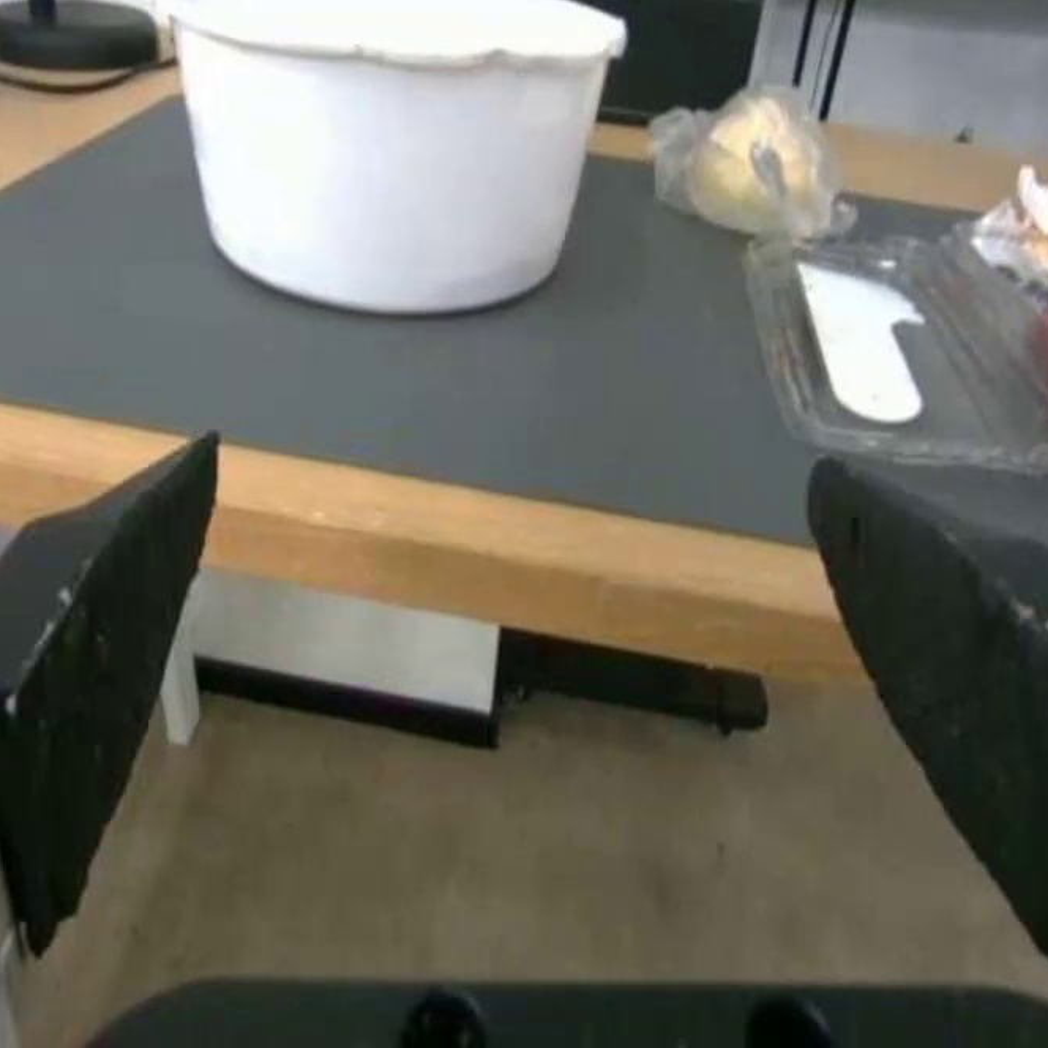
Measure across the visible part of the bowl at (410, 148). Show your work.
Real span ≈ 17.7 cm
Edges: (194, 144), (584, 153)
Span in pixels = √((584 − 194)² + (153 − 144)²) = 390 px
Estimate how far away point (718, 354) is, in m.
0.35
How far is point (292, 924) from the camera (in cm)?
100.8
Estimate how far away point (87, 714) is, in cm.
8.4
